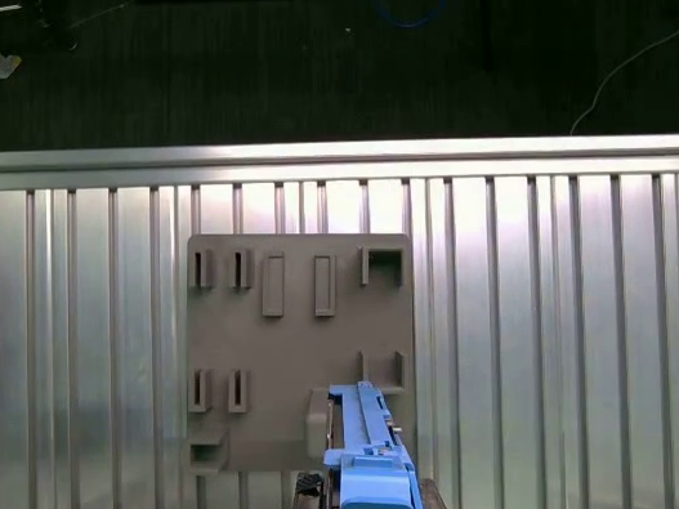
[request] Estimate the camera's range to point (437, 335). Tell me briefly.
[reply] Roughly 47 cm from the viewpoint.
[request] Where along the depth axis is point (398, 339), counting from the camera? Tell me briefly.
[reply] About 46 cm.
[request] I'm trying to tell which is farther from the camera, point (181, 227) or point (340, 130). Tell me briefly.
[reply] Point (340, 130) lies farther out.
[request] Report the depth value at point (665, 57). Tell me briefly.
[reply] I'd say 135 cm.
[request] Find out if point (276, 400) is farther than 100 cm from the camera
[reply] no
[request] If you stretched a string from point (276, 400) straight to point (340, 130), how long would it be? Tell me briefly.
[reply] Roughly 97 cm.
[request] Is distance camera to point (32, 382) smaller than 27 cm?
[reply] no
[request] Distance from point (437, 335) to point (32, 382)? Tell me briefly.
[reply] 38 cm or so.
